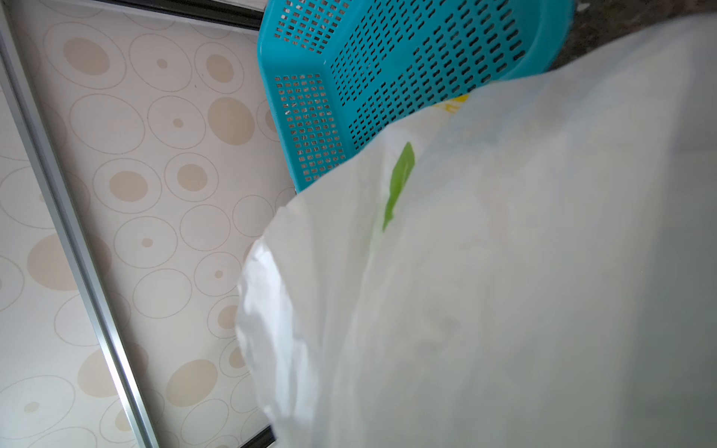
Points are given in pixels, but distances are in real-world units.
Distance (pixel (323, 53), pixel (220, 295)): 56.1 cm
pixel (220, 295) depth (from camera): 62.8 cm
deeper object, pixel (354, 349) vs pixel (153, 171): Pixel (153, 171)
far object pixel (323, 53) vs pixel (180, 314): Pixel (180, 314)
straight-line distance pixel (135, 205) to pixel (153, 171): 7.6 cm
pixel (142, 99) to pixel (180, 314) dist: 44.1 cm
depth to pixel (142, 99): 50.9 cm
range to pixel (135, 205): 51.6 cm
